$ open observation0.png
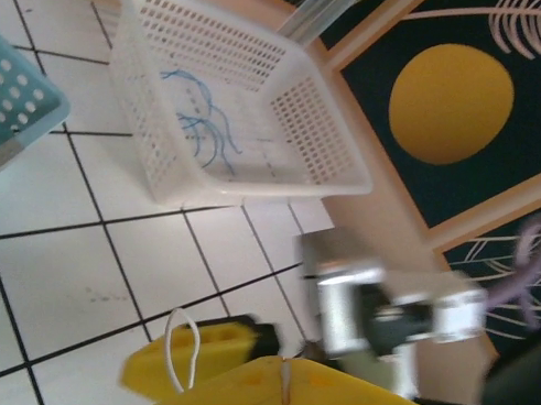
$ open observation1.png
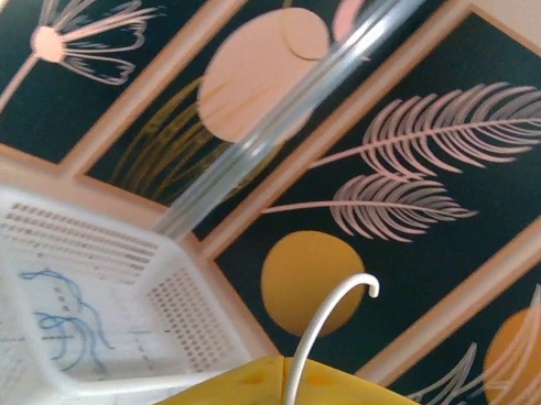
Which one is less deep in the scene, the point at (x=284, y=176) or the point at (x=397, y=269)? The point at (x=397, y=269).
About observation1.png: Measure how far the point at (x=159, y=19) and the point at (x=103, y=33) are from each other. 7 centimetres.
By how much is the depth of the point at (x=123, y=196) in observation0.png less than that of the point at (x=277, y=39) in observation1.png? 23 centimetres.
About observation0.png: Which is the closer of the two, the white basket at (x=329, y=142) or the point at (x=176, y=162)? The point at (x=176, y=162).
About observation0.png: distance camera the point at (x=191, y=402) 7 centimetres.
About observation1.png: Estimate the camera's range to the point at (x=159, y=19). 53 centimetres.
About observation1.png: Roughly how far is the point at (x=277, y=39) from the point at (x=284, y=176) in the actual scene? 23 centimetres.
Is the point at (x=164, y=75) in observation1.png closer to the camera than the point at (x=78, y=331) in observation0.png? Nope.
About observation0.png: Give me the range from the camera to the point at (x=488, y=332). 64 centimetres.
